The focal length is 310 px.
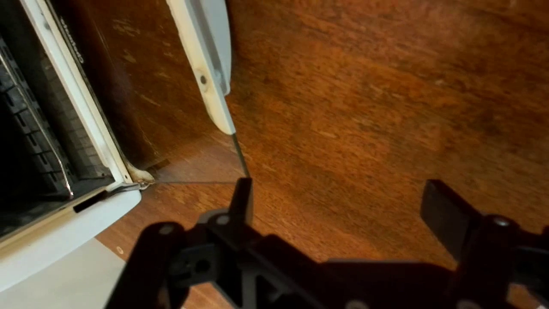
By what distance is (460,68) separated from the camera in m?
0.161

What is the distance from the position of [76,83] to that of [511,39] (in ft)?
1.075

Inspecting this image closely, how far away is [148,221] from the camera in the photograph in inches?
15.60

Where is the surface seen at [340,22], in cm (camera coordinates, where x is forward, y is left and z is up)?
(18.1, -3.6, 7.7)

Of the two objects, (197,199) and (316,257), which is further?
(197,199)

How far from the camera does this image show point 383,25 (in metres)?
0.171

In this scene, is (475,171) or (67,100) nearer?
(475,171)

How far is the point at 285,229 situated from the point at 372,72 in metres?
0.152

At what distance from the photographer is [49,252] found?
262 millimetres

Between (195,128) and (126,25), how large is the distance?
0.346 ft

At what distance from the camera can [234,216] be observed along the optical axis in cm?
11.9

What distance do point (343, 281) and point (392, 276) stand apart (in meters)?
0.021

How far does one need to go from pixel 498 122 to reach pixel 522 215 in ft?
0.184

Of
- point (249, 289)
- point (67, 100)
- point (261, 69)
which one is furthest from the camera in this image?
point (67, 100)

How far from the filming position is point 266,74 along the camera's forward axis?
0.220m

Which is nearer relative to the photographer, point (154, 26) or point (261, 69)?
point (261, 69)

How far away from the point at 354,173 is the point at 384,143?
0.102 ft

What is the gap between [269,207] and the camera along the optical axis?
0.272 m

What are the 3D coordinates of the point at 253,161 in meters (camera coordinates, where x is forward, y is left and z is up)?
(0.260, 0.019, -0.004)

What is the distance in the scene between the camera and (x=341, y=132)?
209 millimetres

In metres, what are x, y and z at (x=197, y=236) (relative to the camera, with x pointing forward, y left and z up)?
(0.113, 0.029, -0.029)

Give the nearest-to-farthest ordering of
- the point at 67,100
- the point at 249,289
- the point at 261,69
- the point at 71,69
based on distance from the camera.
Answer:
the point at 249,289
the point at 261,69
the point at 71,69
the point at 67,100

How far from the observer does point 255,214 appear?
0.285 metres
